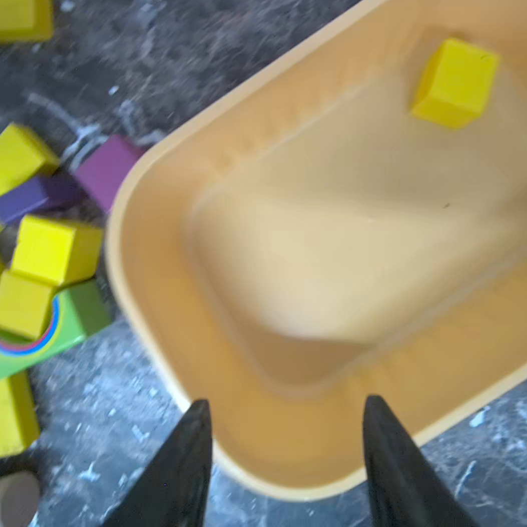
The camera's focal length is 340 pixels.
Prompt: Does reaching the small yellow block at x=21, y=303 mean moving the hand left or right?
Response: Left, as far as I can tell.

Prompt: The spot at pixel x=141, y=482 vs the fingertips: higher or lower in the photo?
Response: The spot at pixel x=141, y=482 is lower in the photo.

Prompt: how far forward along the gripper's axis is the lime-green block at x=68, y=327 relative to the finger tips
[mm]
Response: 80 millimetres ahead.

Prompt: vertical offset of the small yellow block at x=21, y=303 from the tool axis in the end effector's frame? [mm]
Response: Shift 33 millimetres down.

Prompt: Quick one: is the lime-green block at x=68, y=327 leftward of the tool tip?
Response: yes

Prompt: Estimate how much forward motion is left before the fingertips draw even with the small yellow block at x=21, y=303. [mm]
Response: The small yellow block at x=21, y=303: 85 millimetres.

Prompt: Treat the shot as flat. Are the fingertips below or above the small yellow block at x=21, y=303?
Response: The fingertips appear below the small yellow block at x=21, y=303 in the shot.

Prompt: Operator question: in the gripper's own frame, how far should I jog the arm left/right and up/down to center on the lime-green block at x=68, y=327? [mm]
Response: You'd move 122 millimetres left and 44 millimetres down.

